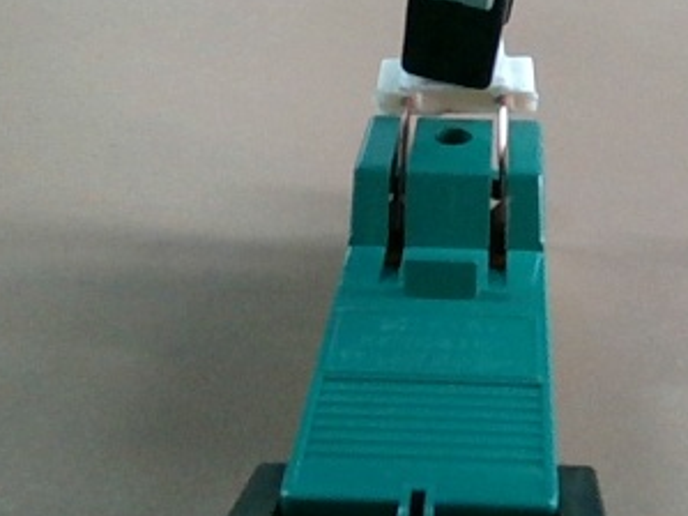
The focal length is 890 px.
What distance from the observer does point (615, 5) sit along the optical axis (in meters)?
0.421

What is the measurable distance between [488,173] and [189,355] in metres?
0.082

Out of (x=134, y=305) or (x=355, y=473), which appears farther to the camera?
(x=134, y=305)

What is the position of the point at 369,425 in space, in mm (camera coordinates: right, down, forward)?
(5, 28, 151)

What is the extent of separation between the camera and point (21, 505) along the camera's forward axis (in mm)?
182

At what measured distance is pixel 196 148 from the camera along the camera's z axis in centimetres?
30.3

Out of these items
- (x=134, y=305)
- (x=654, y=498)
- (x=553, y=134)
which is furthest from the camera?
(x=553, y=134)

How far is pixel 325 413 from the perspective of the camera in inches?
6.09

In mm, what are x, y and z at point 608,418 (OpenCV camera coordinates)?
(58, 35, 190)

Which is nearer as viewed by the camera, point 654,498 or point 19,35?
point 654,498

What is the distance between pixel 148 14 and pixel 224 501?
11.29 inches

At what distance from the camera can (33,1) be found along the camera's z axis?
0.431m

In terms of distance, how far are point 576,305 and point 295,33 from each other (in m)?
0.215

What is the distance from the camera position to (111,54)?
0.375 meters

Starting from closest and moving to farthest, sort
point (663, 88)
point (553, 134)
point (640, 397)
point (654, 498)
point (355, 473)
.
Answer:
point (355, 473) → point (654, 498) → point (640, 397) → point (553, 134) → point (663, 88)

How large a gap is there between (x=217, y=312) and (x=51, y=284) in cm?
4.5

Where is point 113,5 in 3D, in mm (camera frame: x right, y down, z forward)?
(-103, -115, 424)

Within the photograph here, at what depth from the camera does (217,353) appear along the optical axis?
0.707ft

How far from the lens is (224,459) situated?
0.188 m

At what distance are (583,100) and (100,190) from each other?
0.570ft

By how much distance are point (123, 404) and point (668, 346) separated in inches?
4.93

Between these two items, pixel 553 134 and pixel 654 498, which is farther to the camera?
pixel 553 134

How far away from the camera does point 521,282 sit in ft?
0.587
